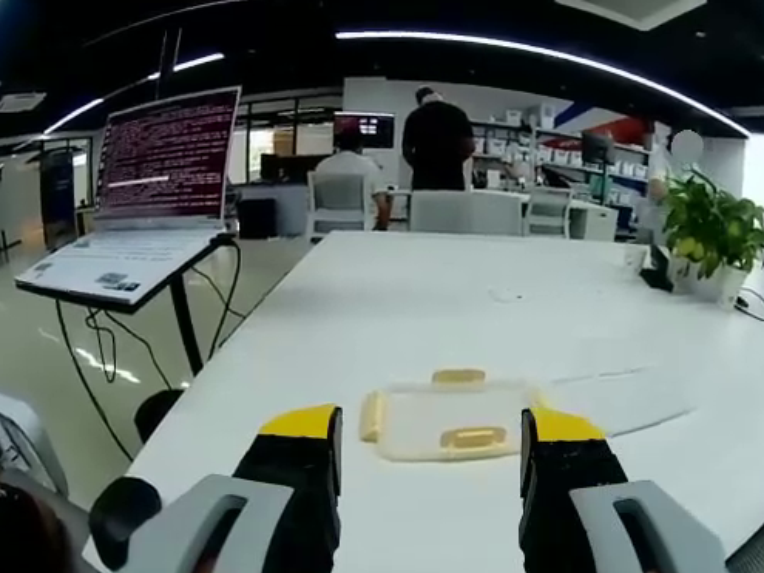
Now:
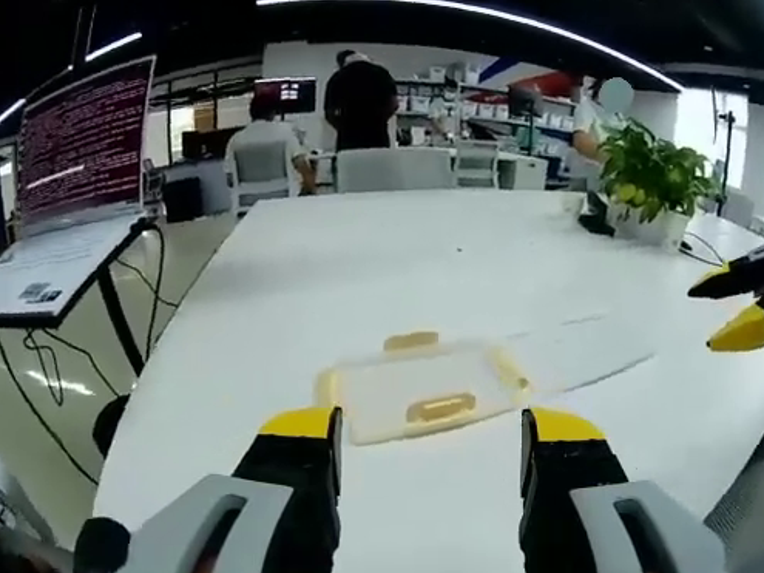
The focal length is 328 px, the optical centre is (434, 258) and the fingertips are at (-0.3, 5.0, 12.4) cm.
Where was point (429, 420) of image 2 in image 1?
[461, 448]
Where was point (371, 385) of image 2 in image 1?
[413, 410]
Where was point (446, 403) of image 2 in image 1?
[478, 434]
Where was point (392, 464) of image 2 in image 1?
[424, 483]
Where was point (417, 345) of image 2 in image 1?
[463, 380]
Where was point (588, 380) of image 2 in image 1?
[625, 430]
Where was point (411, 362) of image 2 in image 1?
[455, 394]
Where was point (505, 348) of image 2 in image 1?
[544, 391]
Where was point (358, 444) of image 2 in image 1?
[392, 459]
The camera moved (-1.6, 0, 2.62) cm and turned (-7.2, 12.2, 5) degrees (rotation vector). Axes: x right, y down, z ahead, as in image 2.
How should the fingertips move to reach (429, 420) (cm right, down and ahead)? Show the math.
In image 1: (461, 448)
Lens distortion: too large to triangulate
Depth by eye ≈ 24.7 cm
Right of the camera ≈ -0.3 cm
Down from the camera ≈ 13.4 cm
From the fingertips = (right, down, depth) - fingertips = (-0.3, 13.4, 24.7) - (-0.3, 5.0, 12.4) = (0.0, 8.4, 12.3) cm
Would the fingertips close on that exact spot? no
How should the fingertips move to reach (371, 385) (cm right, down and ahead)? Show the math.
In image 1: (413, 410)
Lens distortion: too large to triangulate
Depth by eye ≈ 30.4 cm
Right of the camera ≈ -6.2 cm
Down from the camera ≈ 12.5 cm
From the fingertips = (right, down, depth) - fingertips = (-6.2, 12.5, 30.4) - (-0.3, 5.0, 12.4) = (-5.9, 7.5, 18.0) cm
Would the fingertips close on that exact spot? no
